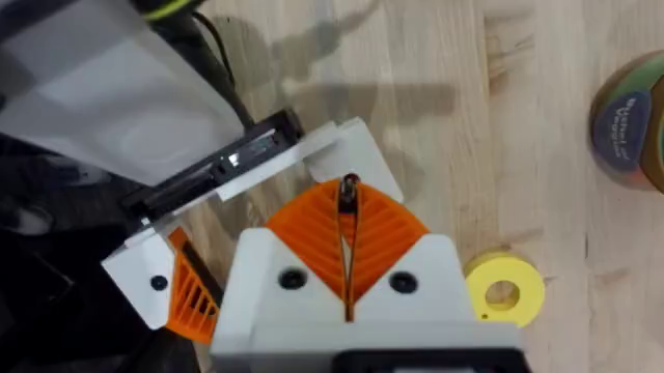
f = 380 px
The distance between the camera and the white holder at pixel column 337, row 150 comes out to 207 millimetres.
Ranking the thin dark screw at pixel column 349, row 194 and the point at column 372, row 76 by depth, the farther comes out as the point at column 372, row 76.
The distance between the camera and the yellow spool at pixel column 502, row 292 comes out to 418 millimetres.
